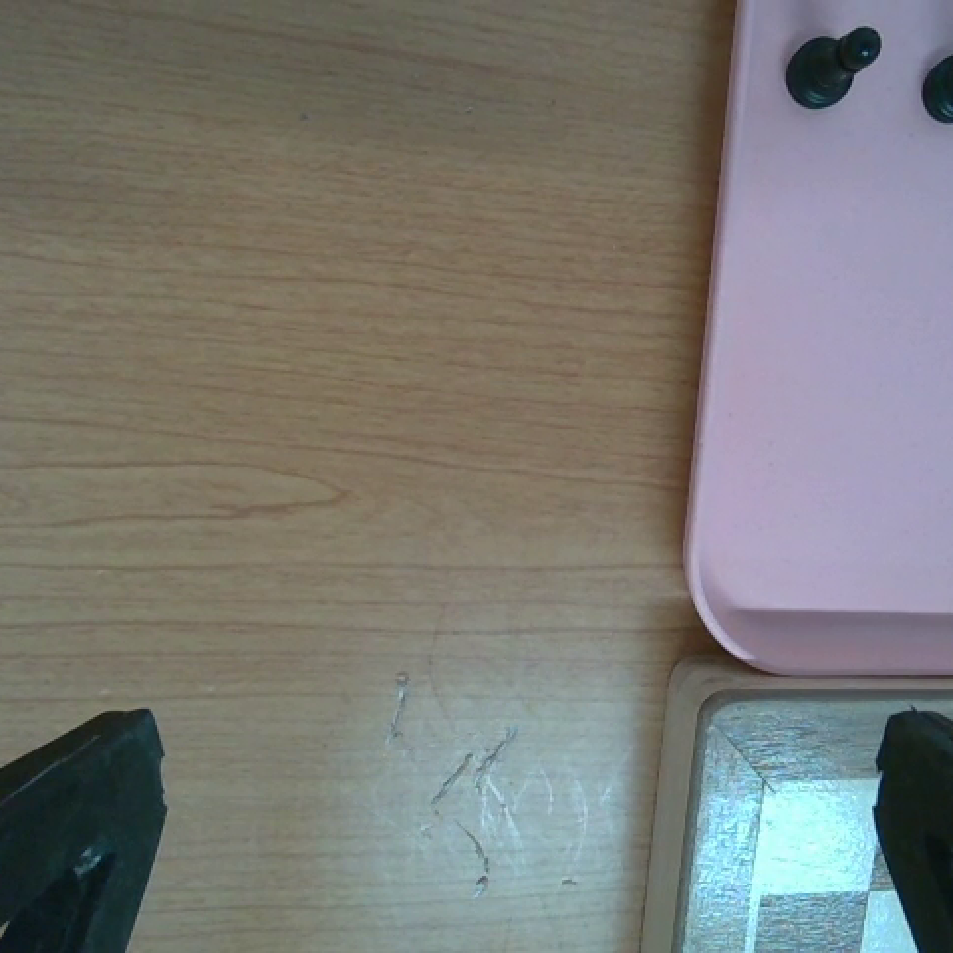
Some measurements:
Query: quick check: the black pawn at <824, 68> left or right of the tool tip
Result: right
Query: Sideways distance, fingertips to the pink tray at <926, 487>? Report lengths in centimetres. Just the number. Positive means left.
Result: -11.1
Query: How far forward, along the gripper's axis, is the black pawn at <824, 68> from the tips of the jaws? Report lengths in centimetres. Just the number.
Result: 13.1
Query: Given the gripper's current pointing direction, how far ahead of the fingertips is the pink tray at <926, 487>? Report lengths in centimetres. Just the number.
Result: 12.0
